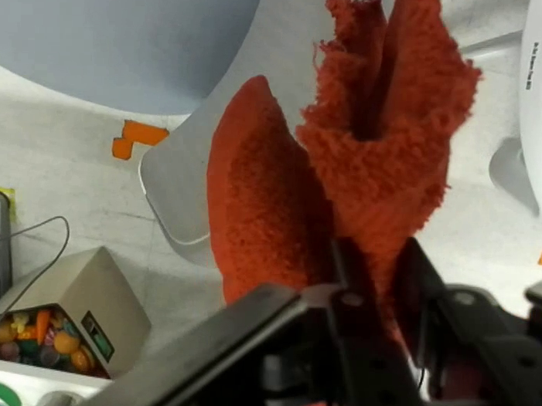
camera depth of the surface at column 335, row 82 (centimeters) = 16.5
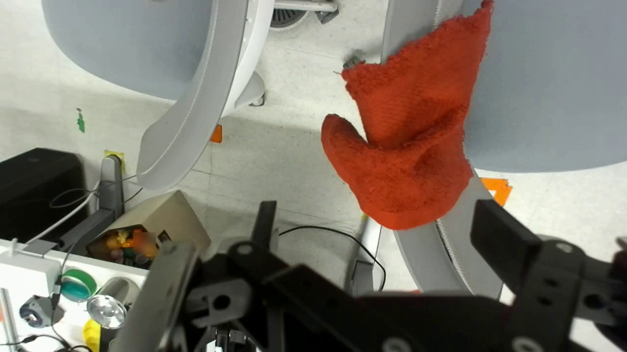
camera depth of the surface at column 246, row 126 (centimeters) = 133.4
